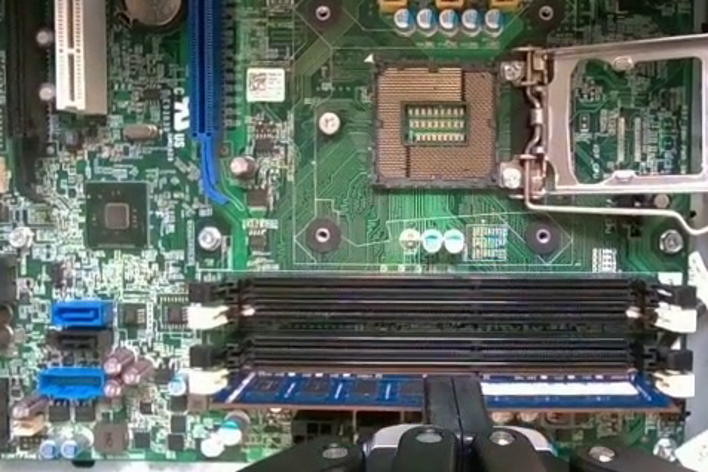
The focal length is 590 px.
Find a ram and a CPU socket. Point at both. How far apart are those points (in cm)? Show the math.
Ram: pixel (319, 389), depth ≈ 18.5 cm
CPU socket: pixel (440, 122), depth ≈ 19.8 cm
Difference in the image plane ≈ 9.4 cm
Depth difference = 19.8 − 18.5 = 1.3 cm
Total distance = √(difference in the image plane² + depth difference²) = √(9.4² + 1.3²) = 9.5 cm
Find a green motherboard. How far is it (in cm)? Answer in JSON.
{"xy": [307, 193], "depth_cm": 20.1}
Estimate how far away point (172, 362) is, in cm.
20.5
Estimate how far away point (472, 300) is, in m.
0.197
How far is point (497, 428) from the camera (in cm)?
12.3
